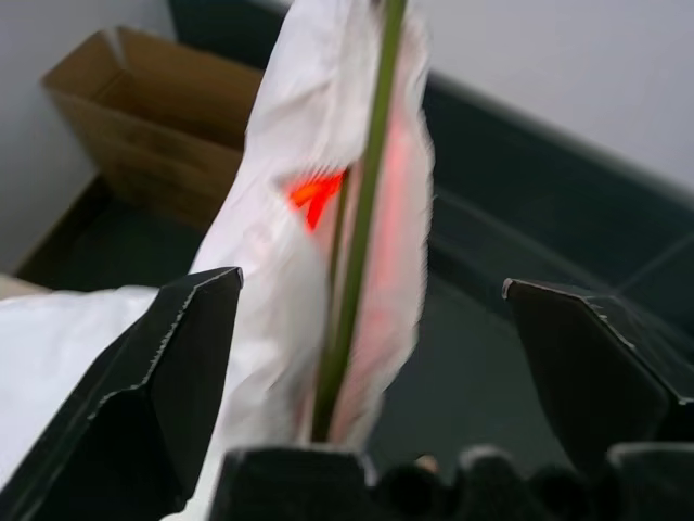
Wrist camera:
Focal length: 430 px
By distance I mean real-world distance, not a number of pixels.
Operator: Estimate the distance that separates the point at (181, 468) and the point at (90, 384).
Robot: 0.020 m
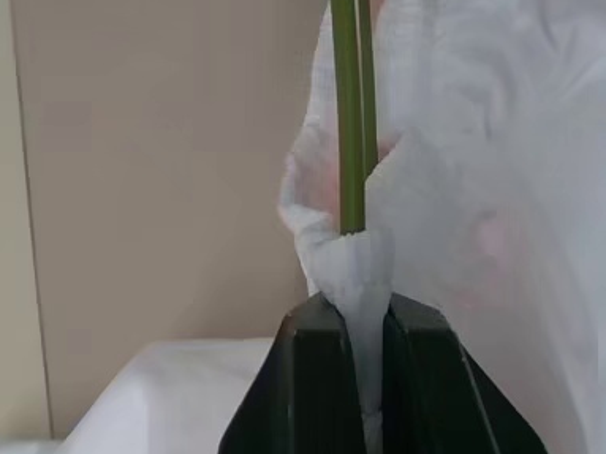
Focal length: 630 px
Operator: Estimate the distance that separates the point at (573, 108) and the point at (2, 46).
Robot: 0.276 m
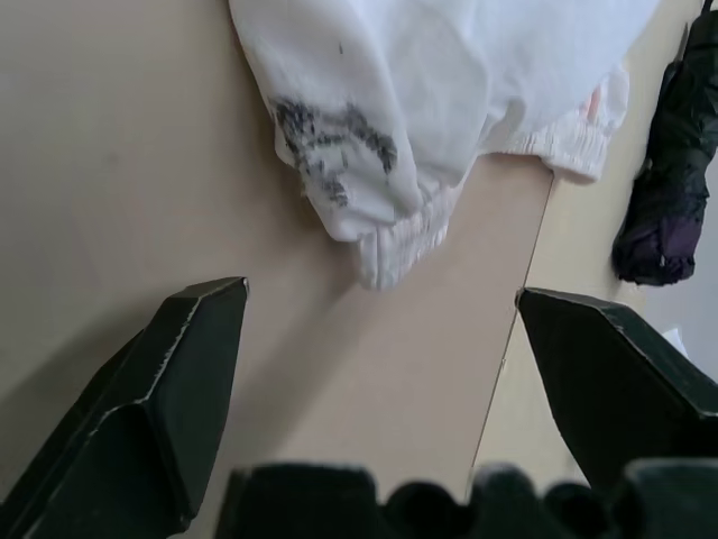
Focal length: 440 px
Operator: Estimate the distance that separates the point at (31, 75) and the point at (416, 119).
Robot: 0.072 m
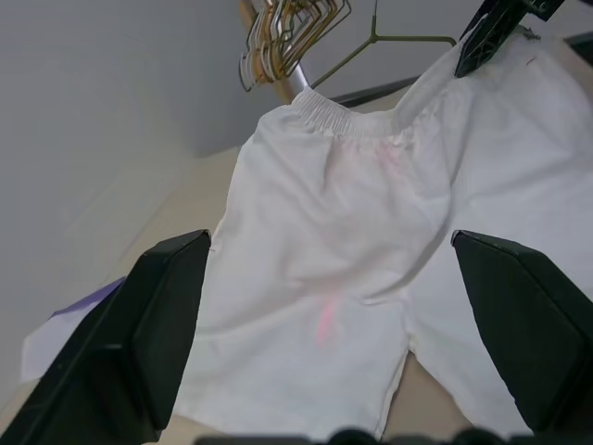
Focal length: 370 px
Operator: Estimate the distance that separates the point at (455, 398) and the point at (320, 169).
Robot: 0.208 m
